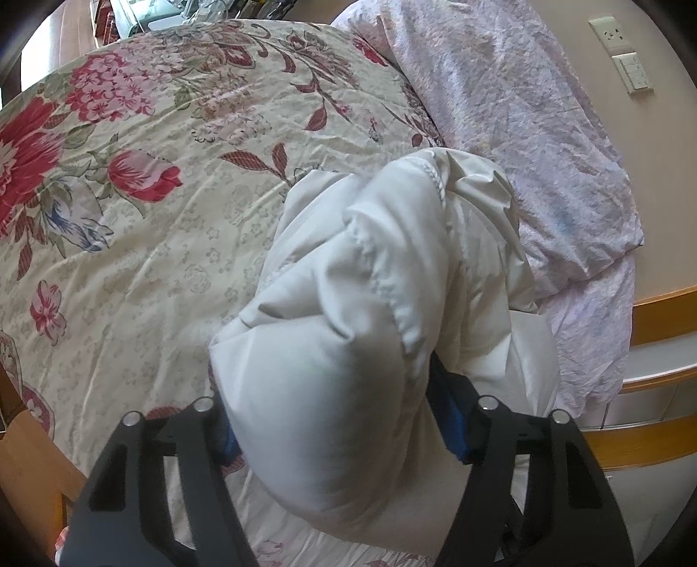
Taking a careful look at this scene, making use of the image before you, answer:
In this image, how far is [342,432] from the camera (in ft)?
0.22

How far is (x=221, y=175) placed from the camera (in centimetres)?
14.1

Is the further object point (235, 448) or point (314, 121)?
point (314, 121)

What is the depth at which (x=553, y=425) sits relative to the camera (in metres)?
0.06

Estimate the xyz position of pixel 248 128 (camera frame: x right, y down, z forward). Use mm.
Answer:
(-69, -109, 155)

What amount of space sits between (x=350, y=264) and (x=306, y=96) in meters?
0.20

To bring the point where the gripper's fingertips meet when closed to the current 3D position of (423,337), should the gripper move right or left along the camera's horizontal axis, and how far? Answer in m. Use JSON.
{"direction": "right", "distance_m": 0.025}

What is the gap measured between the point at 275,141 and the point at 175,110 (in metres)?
0.08

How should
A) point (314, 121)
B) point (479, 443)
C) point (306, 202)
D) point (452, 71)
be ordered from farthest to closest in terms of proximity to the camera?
point (452, 71), point (314, 121), point (306, 202), point (479, 443)

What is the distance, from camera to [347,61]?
24.4 cm

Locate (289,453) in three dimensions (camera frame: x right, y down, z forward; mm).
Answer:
(-17, 49, 66)

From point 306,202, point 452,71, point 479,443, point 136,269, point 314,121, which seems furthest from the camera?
point 452,71

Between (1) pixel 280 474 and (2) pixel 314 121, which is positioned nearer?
(1) pixel 280 474

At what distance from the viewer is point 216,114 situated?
0.456ft

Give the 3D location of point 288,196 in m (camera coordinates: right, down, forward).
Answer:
(-0.039, -0.059, 0.169)

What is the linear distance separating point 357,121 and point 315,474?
10.83 inches

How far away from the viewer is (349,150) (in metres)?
0.21

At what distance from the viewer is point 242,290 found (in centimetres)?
14.2

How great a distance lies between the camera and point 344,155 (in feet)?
0.69

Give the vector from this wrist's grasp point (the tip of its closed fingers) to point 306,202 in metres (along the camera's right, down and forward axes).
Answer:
(-0.027, -0.089, 0.038)

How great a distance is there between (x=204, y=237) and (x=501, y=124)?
419 mm

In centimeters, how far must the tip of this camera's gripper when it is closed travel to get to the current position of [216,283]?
7.9

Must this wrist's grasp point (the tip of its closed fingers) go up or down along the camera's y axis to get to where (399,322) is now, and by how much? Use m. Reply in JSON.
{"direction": "up", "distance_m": 0.023}

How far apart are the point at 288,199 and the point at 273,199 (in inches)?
0.42

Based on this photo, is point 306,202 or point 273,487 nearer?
point 273,487

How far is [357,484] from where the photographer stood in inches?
2.89

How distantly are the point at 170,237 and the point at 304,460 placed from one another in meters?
0.12
